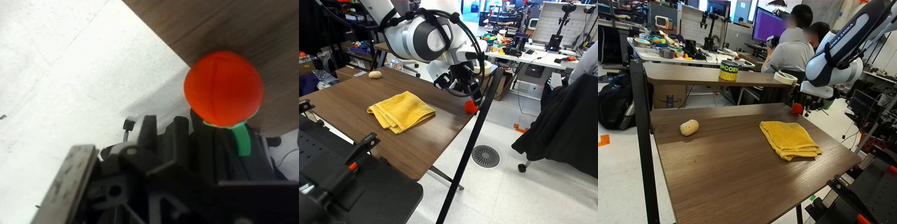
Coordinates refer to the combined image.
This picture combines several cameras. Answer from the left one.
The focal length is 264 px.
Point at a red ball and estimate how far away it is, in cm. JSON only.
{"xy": [224, 87], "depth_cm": 17.0}
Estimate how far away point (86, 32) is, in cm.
99.5
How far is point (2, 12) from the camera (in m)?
0.941
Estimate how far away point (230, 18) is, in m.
0.173
